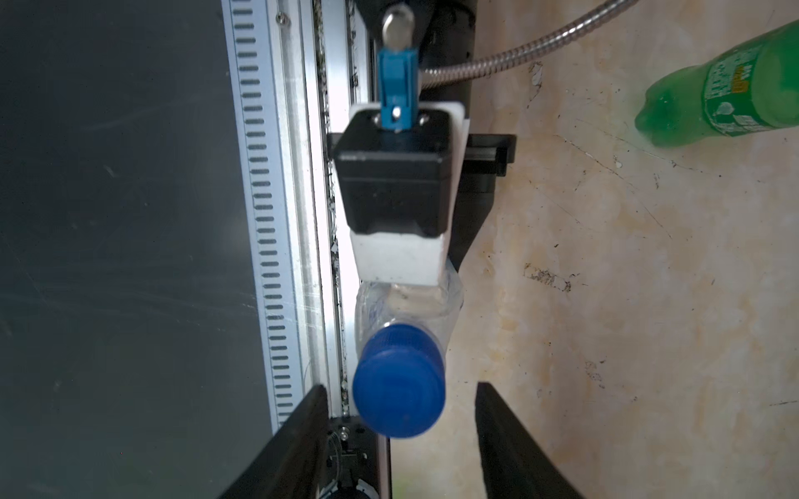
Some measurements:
A person facing toward the camera: which side of the green bottle seen at column 683, row 111 is the blue cap seen at column 398, row 383 on for them, right or left?

right

Which of the green bottle seen at column 683, row 111 or the blue cap seen at column 398, row 383 would a ball rolled straight from the camera at constant speed take longer to hit, if aimed at each in turn?

the green bottle

Suppose one were moved onto the camera's line of sight to the other, both keeping their distances. Which of the green bottle seen at column 683, row 111 or the blue cap seen at column 398, row 383 would be blocked?

the green bottle

If the picture were mirrored horizontally, on which side of the green bottle seen at column 683, row 111 would the blue cap seen at column 398, row 383 show up, left or right?

right

